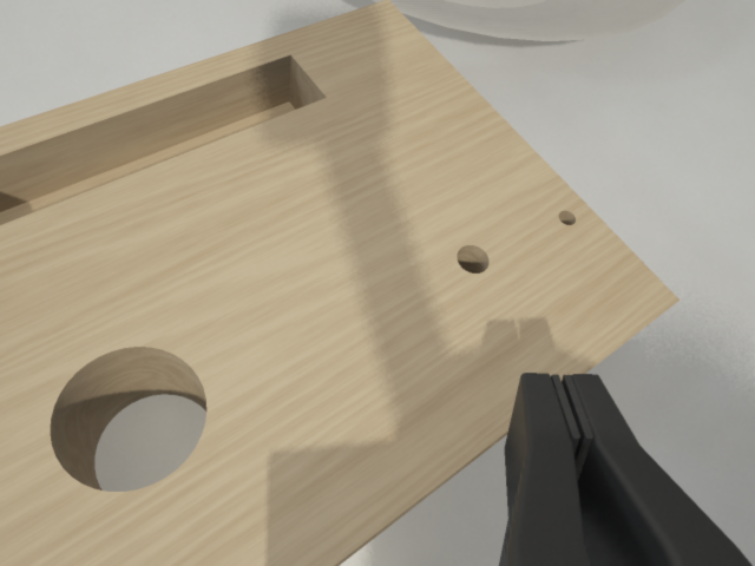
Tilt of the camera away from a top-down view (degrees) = 30 deg
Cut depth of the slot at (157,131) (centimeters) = 1.7 centimeters
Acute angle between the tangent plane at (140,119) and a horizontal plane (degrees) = 90 deg
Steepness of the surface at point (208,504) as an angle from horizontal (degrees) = 0 deg
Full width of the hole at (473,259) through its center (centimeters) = 0.8 centimeters
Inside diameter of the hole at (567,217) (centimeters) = 0.5 centimeters
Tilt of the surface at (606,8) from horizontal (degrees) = 29 deg
